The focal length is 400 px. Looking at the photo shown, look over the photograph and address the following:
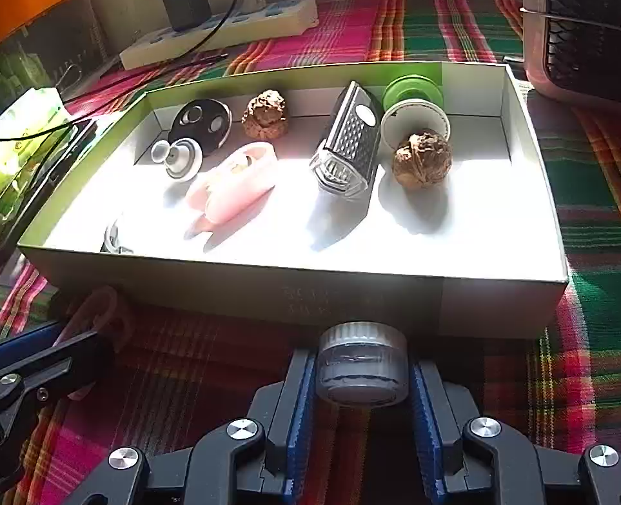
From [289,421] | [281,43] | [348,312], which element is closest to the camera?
[289,421]

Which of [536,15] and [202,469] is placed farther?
[536,15]

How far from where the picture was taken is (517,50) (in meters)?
0.277

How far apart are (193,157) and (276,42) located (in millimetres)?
221

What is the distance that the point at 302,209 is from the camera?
18.7cm

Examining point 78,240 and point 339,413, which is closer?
point 339,413

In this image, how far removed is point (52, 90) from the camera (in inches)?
13.41

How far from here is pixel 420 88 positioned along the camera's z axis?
188 mm

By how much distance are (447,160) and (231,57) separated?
28.9 cm

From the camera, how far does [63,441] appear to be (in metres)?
0.134

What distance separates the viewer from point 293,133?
23.1 cm

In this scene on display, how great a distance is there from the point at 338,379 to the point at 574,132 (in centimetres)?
19.9

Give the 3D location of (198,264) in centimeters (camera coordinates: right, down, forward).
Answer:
(-3.7, 0.4, 12.7)

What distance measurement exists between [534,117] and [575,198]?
0.074 m

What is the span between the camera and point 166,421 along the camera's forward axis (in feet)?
0.438

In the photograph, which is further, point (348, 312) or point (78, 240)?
point (78, 240)

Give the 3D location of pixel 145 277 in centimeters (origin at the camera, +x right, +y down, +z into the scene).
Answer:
(-6.5, 1.0, 14.7)

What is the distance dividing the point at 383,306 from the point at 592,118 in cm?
19.8

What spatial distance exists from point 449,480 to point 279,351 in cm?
8.6

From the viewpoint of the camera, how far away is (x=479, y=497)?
6.2 cm

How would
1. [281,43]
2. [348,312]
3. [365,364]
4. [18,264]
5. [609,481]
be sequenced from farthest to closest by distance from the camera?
[281,43]
[18,264]
[348,312]
[365,364]
[609,481]

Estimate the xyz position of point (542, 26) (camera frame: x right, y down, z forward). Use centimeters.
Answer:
(13.2, -13.5, 17.6)

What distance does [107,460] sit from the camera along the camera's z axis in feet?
0.224
